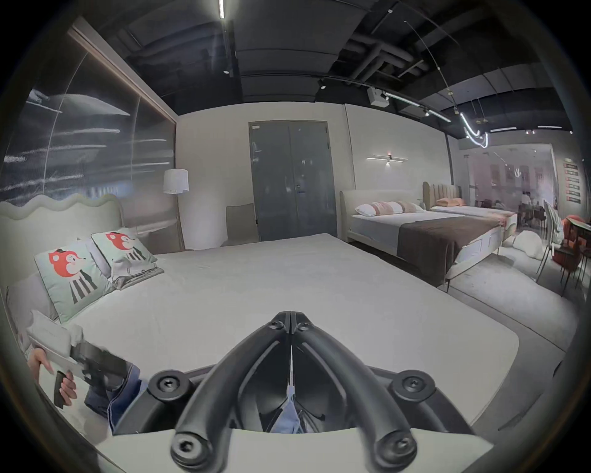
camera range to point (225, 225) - 111 inches
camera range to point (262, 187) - 112 inches
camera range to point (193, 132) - 95 inches
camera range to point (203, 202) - 105 inches
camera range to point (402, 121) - 120 inches
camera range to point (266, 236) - 119 inches
